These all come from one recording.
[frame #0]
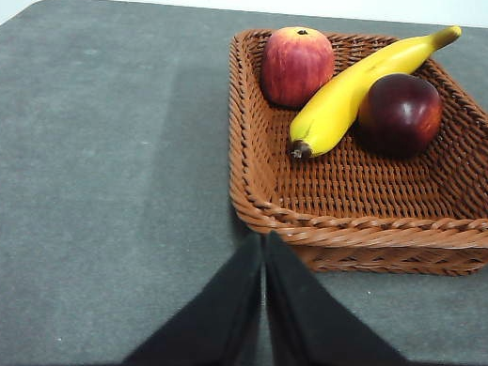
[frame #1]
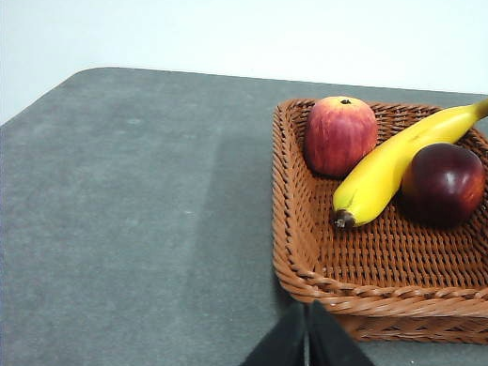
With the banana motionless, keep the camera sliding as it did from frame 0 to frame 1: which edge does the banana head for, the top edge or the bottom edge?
the bottom edge
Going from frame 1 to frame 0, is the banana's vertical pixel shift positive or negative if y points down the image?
negative
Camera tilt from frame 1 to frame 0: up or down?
down
